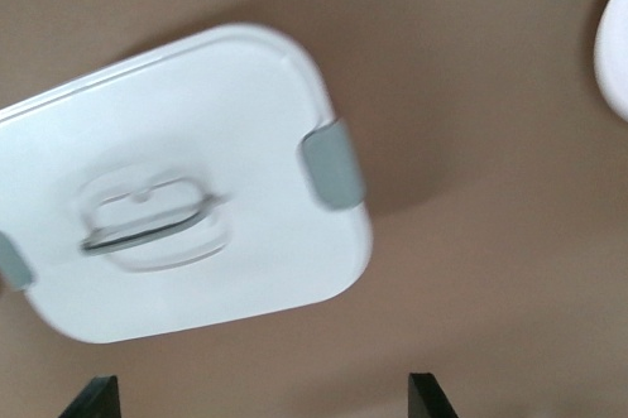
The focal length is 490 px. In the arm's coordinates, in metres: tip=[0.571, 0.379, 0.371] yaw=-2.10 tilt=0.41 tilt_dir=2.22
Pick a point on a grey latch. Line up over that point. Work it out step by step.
Grey latch: pixel (327, 152)
Spot straight below the gripper: (326, 147)
Error right in the picture ≈ 0.002 m
Error up in the picture ≈ -0.003 m
Picture right, in the arm's axes = (cos(yaw), sin(yaw)) = (cos(-2.10), sin(-2.10)) = (-0.505, -0.863)
Picture up, in the arm's axes = (-sin(yaw), cos(yaw)) = (0.863, -0.505)
Move = error right × picture right + error up × picture up = 0.002 × (-0.505, -0.863) + (-0.003) × (0.863, -0.505) = (-0.004, 0.000) m
Goal = tip + move = (0.571, 0.379) + (-0.004, 0.000) = (0.567, 0.379) m
Length of the move = √((-0.004)² + 0.000²) = 0.004 m
Lined up already (within 0.02 m)? 0.004 < 0.02, so yes
